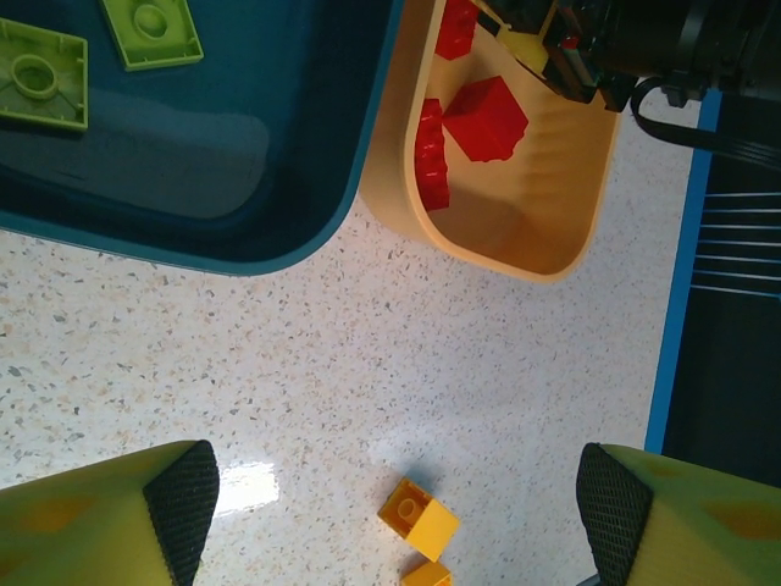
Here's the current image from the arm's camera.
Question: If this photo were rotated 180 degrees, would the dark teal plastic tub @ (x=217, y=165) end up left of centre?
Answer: No.

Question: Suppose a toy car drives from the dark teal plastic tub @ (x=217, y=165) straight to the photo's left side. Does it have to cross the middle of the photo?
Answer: No.

